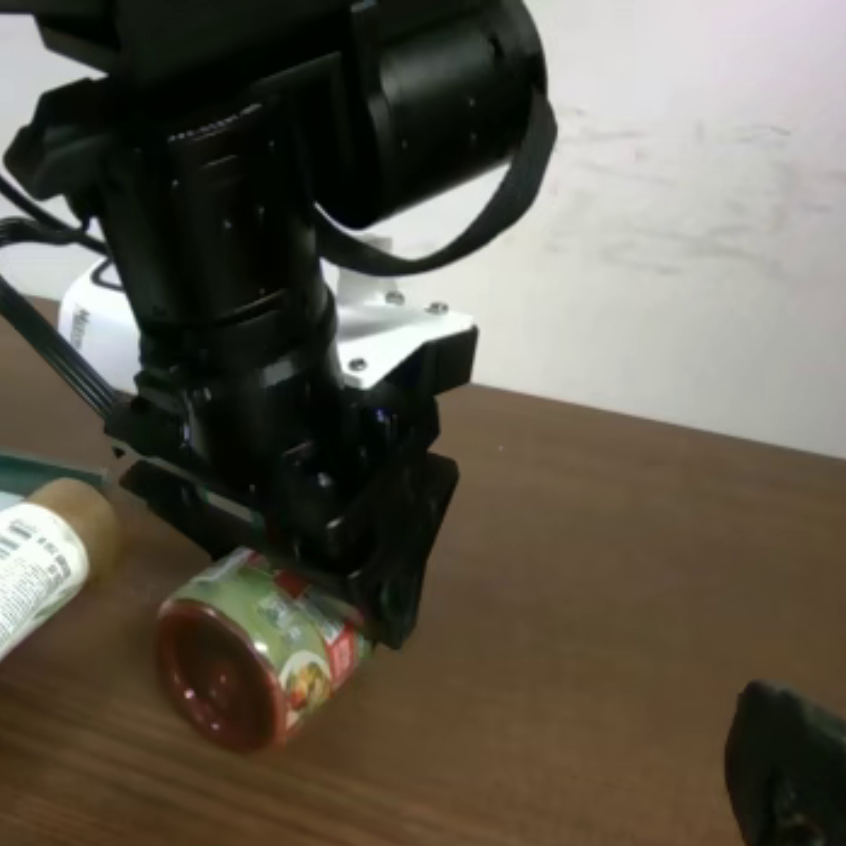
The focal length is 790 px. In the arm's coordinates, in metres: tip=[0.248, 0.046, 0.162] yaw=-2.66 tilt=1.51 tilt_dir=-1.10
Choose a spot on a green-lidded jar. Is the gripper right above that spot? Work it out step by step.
Green-lidded jar: at (263, 643)
Spot straight below the gripper: below the image
Offset right in the image ≈ -0.009 m
Offset up in the image ≈ 0.130 m
Image right, in the arm's axes = (cos(yaw), sin(yaw)) = (cos(-2.66), sin(-2.66)) = (-0.886, -0.463)
Image up, in the arm's axes = (-sin(yaw), cos(yaw)) = (0.463, -0.886)
Move = offset right × image right + offset up × image up = -0.009 × (-0.886, -0.463) + 0.130 × (0.463, -0.886) = (0.068, -0.111) m
Goal = tip + move = (0.248, 0.046) + (0.068, -0.111) = (0.316, -0.065) m
Length of the move = √(0.068² + (-0.111)²) = 0.130 m
Lined up (within 0.02 m)? 0.130 ≥ 0.02, so no
